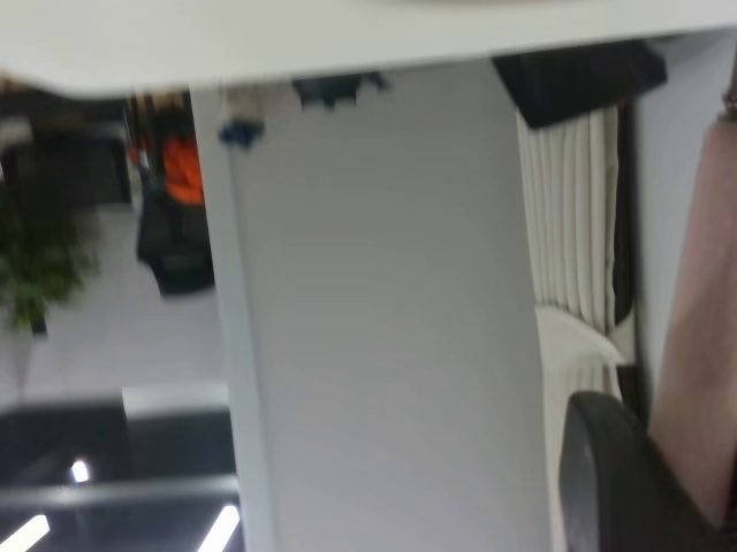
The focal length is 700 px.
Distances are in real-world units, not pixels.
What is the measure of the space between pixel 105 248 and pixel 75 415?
3.551 ft

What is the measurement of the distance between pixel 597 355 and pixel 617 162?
33.5 centimetres

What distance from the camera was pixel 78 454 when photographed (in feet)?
14.569

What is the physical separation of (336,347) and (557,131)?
60.7 cm

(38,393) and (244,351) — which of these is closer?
(244,351)

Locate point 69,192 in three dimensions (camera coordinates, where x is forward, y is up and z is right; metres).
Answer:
(2.845, 0.367, -1.225)

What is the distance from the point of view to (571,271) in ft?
4.070

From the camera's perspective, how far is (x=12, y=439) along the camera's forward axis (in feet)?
14.773

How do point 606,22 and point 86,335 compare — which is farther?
point 86,335

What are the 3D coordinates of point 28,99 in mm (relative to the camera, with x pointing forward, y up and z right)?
(2444, 636, -1193)

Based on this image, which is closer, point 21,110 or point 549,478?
point 549,478

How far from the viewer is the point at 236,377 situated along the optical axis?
149.4 centimetres

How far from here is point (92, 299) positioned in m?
4.276

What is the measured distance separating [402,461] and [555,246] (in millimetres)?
558

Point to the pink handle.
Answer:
(703, 345)

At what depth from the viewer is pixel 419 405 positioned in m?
1.451

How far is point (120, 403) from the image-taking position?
14.269 feet

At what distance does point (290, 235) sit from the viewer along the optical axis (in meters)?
1.429
